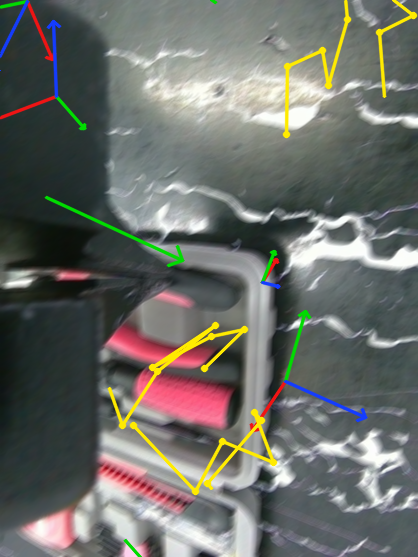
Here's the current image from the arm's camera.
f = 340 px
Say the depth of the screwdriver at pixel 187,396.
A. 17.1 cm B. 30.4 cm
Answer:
A
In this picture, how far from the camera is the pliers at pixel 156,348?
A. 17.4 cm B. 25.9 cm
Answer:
A
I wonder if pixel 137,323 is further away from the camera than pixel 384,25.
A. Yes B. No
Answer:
A
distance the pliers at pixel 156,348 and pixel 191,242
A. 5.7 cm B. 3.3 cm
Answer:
A
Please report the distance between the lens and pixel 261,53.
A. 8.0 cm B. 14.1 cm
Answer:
B
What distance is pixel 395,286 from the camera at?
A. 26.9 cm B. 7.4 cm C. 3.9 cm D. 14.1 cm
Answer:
D
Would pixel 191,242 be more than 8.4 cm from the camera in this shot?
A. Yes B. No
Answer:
A
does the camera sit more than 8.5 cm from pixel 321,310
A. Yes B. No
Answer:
A
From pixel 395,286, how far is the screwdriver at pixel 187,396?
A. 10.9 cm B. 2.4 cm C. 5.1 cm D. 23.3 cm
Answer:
A
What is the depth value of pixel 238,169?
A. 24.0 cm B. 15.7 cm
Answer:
B
